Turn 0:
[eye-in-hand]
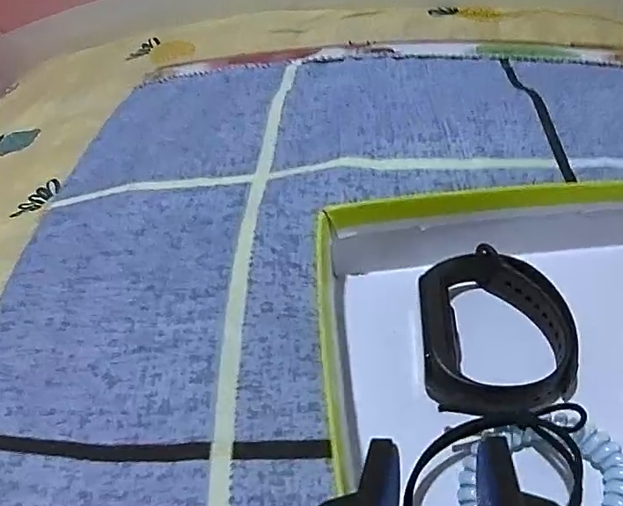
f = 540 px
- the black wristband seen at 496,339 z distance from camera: 19 cm
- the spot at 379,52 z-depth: 40 cm
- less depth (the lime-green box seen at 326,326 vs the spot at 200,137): the lime-green box seen at 326,326
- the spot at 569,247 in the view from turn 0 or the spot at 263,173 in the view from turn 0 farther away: the spot at 263,173 in the view from turn 0
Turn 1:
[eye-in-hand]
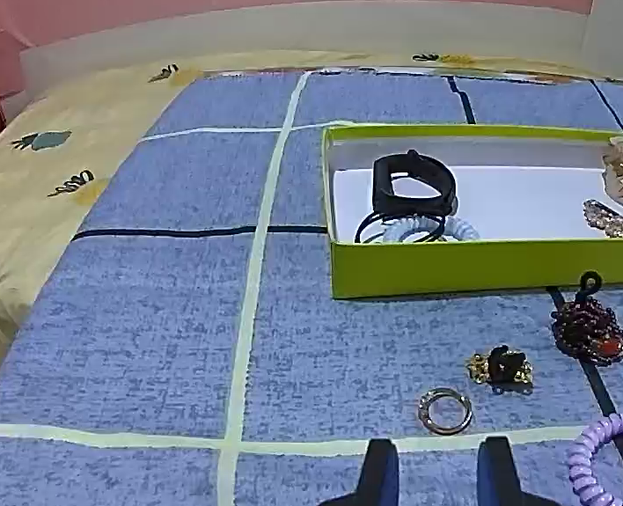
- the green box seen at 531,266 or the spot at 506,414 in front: the spot at 506,414
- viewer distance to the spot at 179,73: 148 cm
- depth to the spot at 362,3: 140 cm
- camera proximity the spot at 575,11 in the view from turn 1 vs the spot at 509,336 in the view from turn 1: the spot at 509,336 in the view from turn 1
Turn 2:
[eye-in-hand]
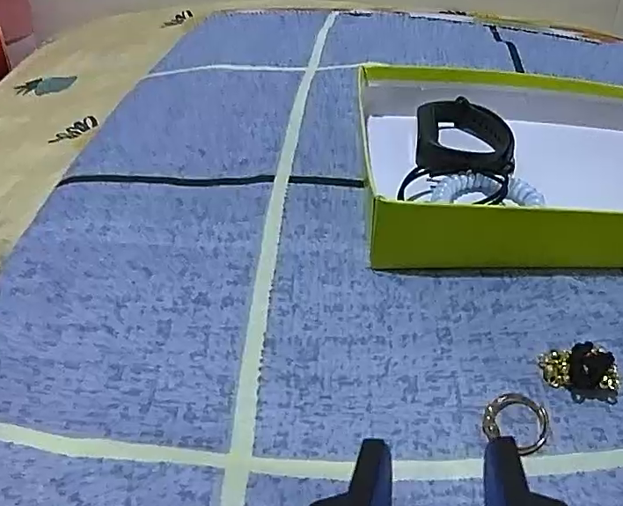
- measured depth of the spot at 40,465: 16 cm
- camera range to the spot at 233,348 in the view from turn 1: 25 cm
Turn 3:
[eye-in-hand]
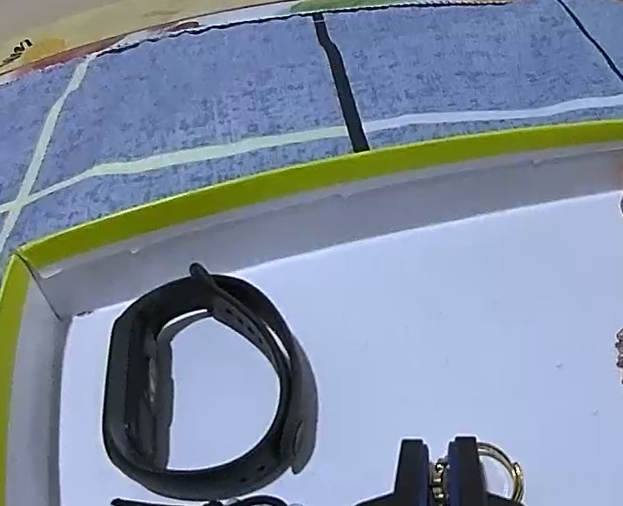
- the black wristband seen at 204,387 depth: 15 cm
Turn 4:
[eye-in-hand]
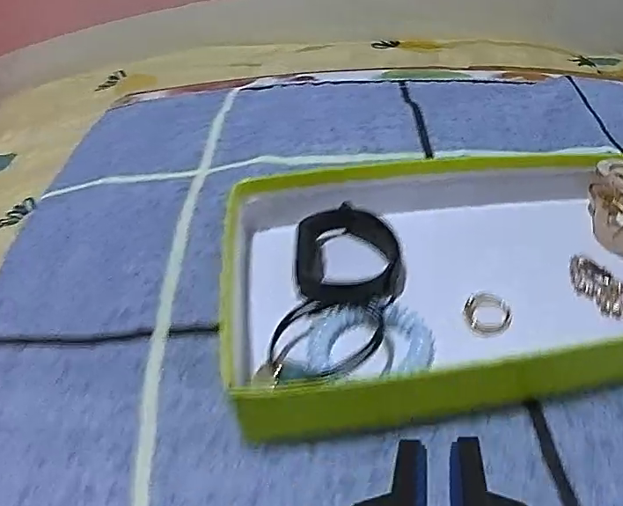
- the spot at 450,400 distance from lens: 20 cm
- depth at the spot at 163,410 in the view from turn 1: 22 cm
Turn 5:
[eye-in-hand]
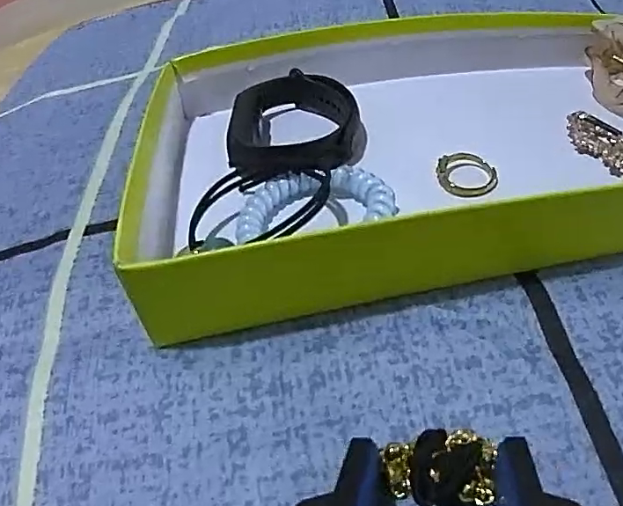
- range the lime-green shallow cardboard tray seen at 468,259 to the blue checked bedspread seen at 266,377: 7 cm
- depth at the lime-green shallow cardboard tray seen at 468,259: 15 cm
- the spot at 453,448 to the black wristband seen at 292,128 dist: 17 cm
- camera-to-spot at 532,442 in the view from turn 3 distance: 13 cm
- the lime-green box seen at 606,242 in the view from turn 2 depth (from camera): 20 cm
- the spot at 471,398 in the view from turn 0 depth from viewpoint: 16 cm
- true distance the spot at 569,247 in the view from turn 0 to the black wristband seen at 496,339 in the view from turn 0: 6 cm
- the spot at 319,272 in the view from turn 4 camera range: 27 cm
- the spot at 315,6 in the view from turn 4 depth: 133 cm
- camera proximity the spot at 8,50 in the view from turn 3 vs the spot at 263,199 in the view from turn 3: the spot at 263,199 in the view from turn 3
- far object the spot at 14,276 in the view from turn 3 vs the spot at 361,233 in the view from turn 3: the spot at 361,233 in the view from turn 3
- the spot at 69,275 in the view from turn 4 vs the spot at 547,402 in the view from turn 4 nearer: the spot at 547,402 in the view from turn 4
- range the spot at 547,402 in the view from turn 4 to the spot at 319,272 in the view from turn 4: 13 cm
